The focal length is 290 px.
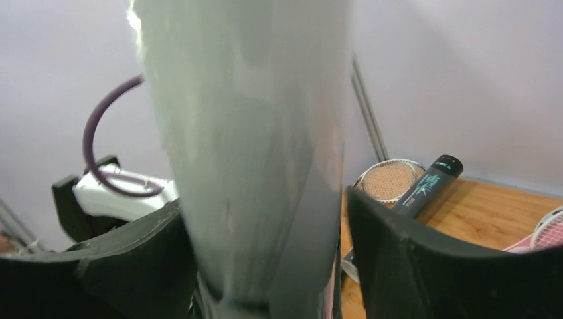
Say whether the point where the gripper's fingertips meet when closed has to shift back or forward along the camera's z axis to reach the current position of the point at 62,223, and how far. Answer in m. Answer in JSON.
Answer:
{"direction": "forward", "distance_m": 0.265}

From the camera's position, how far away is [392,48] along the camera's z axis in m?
0.784

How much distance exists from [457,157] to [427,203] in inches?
8.80

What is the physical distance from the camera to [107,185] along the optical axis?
1.177ft

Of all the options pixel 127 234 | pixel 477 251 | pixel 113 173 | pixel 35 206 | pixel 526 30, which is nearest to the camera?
pixel 477 251

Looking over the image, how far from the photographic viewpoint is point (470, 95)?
0.659 metres

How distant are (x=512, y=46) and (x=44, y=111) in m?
1.006

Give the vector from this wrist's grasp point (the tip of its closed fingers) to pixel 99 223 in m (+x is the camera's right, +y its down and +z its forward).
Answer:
(-0.258, 0.079, 0.268)

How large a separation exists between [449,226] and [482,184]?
0.170 meters

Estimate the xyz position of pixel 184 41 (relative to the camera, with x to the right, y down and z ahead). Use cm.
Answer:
(-2.5, -3.1, 7.5)

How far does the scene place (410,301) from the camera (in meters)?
0.088

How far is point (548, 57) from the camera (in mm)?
506

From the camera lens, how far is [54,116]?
0.662 meters

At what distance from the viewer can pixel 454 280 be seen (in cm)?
6.6

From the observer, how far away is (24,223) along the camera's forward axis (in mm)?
672

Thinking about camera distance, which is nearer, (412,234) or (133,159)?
(412,234)

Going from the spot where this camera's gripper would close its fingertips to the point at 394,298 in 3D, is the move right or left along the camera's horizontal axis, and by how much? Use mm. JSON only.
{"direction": "right", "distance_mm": 47}

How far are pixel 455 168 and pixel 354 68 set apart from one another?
45.1cm

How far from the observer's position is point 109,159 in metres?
0.436

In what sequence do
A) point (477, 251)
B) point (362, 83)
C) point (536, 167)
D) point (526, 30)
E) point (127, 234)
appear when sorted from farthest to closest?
point (362, 83) > point (536, 167) > point (526, 30) > point (127, 234) > point (477, 251)

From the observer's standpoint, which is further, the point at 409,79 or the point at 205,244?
the point at 409,79

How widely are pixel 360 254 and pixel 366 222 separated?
0.054 feet

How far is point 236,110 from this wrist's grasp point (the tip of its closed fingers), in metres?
0.075

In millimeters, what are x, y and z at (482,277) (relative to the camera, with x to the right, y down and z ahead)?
(41, 24, 56)

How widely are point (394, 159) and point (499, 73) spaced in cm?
47.5

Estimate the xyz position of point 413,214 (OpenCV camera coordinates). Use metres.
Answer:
(0.299, 0.125, 0.629)

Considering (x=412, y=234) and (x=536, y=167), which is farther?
(x=536, y=167)
